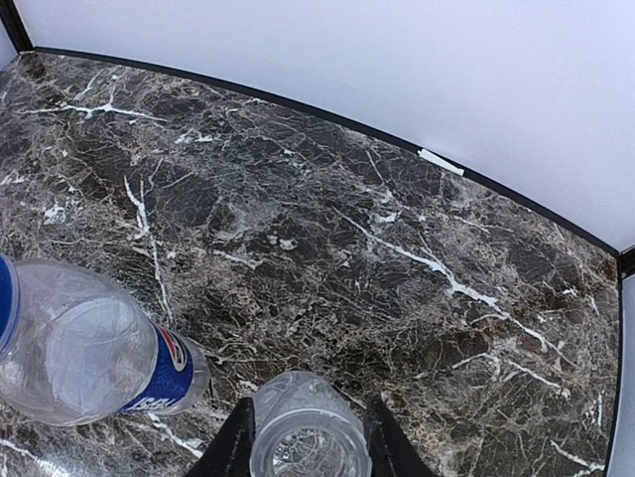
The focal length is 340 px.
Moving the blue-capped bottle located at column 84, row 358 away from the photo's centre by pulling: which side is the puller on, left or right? Left
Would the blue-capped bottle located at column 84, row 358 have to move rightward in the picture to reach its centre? Yes
